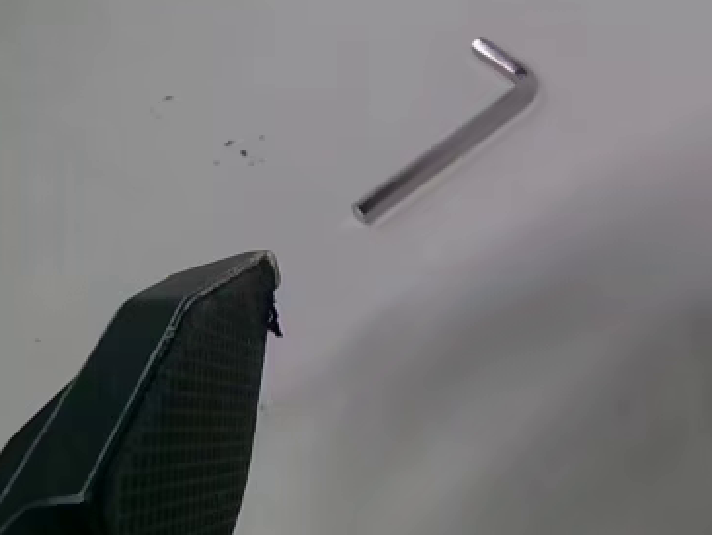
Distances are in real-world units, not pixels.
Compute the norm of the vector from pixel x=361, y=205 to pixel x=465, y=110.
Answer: 0.05 meters.
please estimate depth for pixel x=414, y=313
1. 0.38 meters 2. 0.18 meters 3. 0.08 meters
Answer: 2. 0.18 meters
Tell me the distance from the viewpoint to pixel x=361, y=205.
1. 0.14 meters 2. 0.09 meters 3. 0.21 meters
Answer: 3. 0.21 meters
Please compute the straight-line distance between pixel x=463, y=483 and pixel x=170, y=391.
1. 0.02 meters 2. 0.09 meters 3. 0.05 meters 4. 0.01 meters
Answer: 2. 0.09 meters
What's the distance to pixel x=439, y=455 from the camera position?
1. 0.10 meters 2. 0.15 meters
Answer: 2. 0.15 meters
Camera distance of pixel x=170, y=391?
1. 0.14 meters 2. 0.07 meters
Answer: 2. 0.07 meters
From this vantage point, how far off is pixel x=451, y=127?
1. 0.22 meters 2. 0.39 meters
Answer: 1. 0.22 meters
